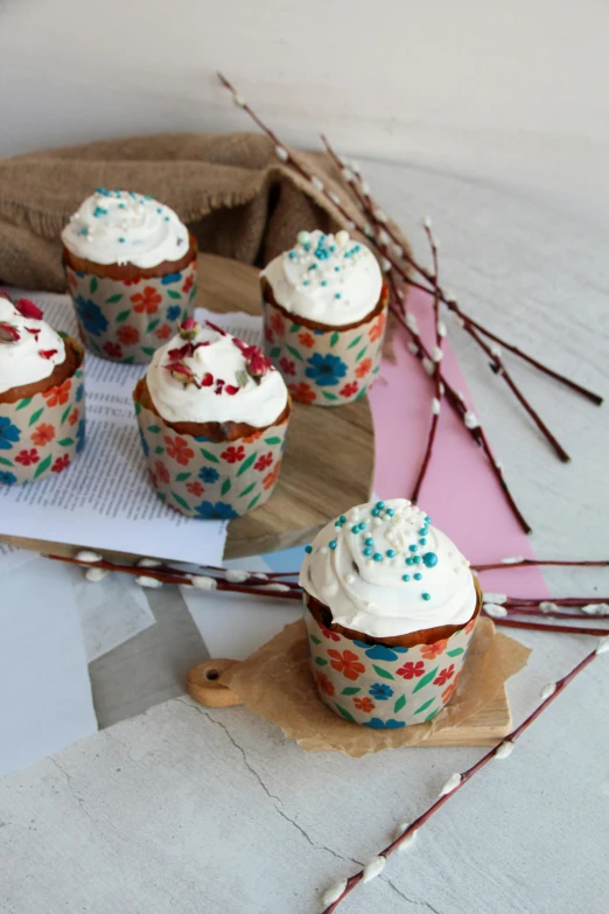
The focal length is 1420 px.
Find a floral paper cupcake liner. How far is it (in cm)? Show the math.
Position in the image: (386, 676)
Edges: (312, 671), (459, 676)
Span in pixels = √((459 - 312)² + (676 - 671)²) = 147 px
True span ≈ 6.5 cm
Distance from the camera = focal length × true span / span in pixels = 1420 × 6.5 / 147 = 62.8 cm
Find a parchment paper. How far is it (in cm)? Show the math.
Position in the image: (327, 731)
Edges: (229, 686), (525, 663)
Span in pixels = √((525 - 229)² + (686 - 663)²) = 297 px
True span ≈ 13.9 cm
Distance from the camera = focal length × true span / span in pixels = 1420 × 13.9 / 297 = 66.5 cm
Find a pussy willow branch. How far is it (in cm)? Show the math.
Position in the image: (410, 325)
Edges: (322, 135), (525, 531)
Span in pixels = √((525 - 322)² + (531 - 135)²) = 445 px
True span ≈ 28.5 cm
Distance from the camera = focal length × true span / span in pixels = 1420 × 28.5 / 445 = 90.9 cm
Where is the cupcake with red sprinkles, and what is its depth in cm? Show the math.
Position in the image: (212, 423)
Edges: (203, 325), (222, 518)
Span in pixels = √((222 - 203)² + (518 - 325)²) = 194 px
True span ≈ 9.8 cm
Distance from the camera = focal length × true span / span in pixels = 1420 × 9.8 / 194 = 71.7 cm
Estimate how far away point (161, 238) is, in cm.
80.5
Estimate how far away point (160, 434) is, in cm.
72.0
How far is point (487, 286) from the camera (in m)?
0.942
